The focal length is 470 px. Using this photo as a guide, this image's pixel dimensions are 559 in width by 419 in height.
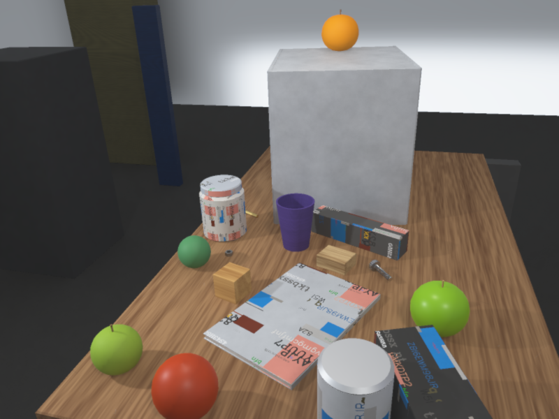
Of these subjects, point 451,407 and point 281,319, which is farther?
point 281,319

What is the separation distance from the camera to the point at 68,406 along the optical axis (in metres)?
0.56

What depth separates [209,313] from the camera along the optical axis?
27.73 inches

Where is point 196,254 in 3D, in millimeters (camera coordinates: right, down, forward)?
(-139, 75, 787)

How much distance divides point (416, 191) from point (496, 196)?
0.559 feet

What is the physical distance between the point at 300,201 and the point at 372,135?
0.586ft

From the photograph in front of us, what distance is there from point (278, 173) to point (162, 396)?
50.7 centimetres

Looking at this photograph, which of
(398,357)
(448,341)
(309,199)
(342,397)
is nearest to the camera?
(342,397)

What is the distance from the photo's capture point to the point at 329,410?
45.0cm

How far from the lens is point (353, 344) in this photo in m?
0.48

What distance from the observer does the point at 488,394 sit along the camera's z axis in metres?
0.55

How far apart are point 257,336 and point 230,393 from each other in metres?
0.10

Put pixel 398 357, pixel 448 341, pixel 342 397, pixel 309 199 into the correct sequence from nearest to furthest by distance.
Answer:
pixel 342 397 < pixel 398 357 < pixel 448 341 < pixel 309 199

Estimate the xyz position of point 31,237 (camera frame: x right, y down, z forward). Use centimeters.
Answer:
(-117.8, 13.1, 223.7)

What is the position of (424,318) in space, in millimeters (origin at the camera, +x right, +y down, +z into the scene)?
(190, 142, 617)

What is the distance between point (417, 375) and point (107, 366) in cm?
36.2

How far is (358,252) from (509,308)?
260mm

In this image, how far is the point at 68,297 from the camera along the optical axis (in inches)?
84.89

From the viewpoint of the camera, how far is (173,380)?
0.50m

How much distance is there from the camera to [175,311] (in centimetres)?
71.3

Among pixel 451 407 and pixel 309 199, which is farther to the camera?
pixel 309 199

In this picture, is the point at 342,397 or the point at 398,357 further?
the point at 398,357

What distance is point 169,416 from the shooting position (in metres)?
0.50
